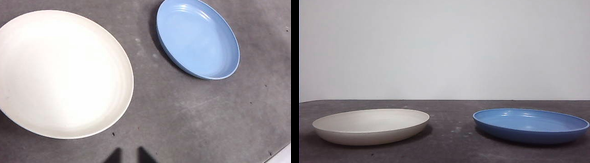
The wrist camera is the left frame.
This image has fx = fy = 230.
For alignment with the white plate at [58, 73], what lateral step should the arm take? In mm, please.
left 107 millimetres
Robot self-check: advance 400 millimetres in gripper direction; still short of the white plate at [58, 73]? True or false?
false
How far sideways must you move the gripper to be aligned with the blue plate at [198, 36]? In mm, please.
right 144 millimetres
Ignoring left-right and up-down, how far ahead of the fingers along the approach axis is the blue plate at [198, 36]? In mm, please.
409 millimetres
